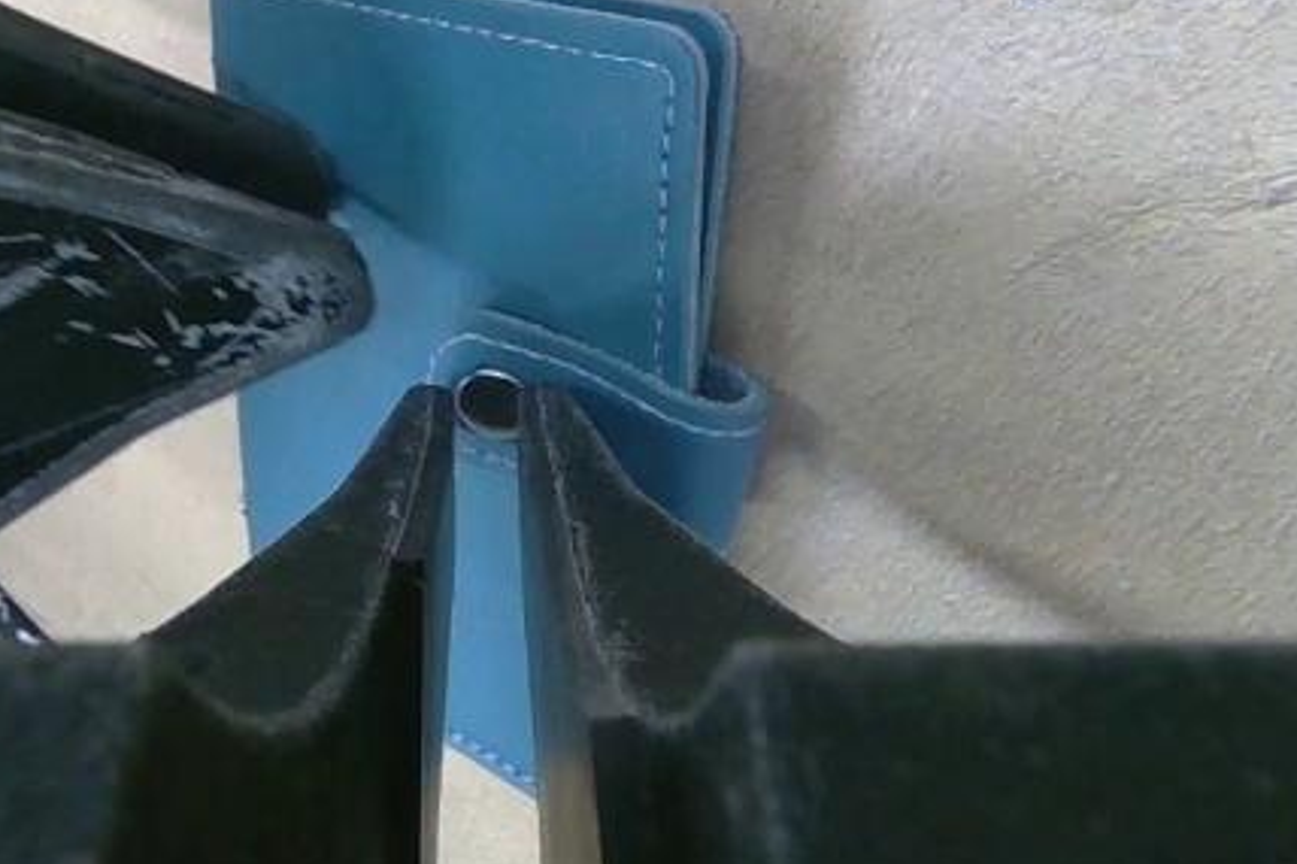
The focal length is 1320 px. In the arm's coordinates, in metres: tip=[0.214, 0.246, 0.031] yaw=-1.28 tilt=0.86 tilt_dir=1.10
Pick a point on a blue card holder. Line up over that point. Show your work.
Blue card holder: pixel (516, 101)
Spot straight below the gripper: (502, 399)
Gap right in the image ≈ 0.000 m
Gap up in the image ≈ 0.034 m
Image right, in the arm's axes = (cos(yaw), sin(yaw)) = (cos(-1.28), sin(-1.28)) = (0.287, -0.958)
Image up, in the arm's axes = (-sin(yaw), cos(yaw)) = (0.958, 0.287)
Move = gap right * image right + gap up * image up = 0.000 * (0.287, -0.958) + 0.034 * (0.958, 0.287) = (0.033, 0.010) m
Target = tip + move = (0.214, 0.246) + (0.033, 0.010) = (0.247, 0.256) m
Distance to move = sqrt(0.033^2 + 0.010^2) = 0.034 m
Already lined up (within 0.02 m)? 0.034 >= 0.02, so no
